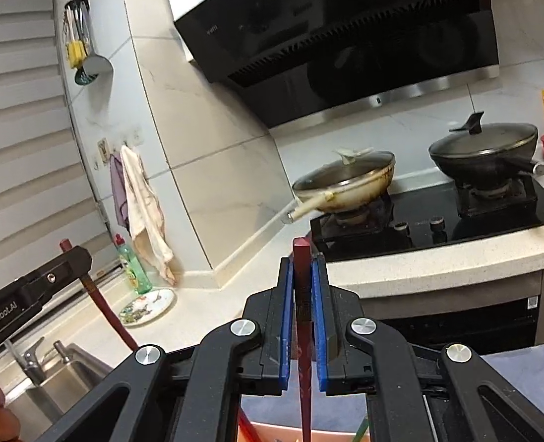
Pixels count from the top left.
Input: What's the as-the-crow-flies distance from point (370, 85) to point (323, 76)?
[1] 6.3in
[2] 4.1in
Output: 1
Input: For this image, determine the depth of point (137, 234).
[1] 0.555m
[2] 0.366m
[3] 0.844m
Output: 3
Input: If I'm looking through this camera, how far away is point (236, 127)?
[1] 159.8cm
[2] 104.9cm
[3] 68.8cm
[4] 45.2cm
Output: 2
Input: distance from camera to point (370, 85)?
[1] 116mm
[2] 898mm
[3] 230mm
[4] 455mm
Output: 2
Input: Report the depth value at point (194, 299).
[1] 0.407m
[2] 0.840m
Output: 2
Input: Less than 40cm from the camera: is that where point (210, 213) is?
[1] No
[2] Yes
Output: 1
